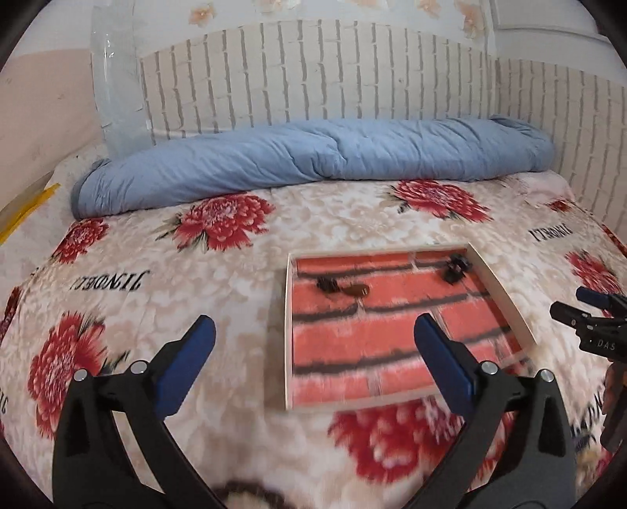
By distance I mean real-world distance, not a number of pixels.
direct distance pixel (379, 449)–pixel (417, 423)	4.9 cm
estimated depth of pixel (258, 240)	47.7 cm
direct distance pixel (294, 434)–pixel (165, 79)	125.1 cm
pixel (459, 213) or pixel (165, 79) nearer camera	pixel (459, 213)
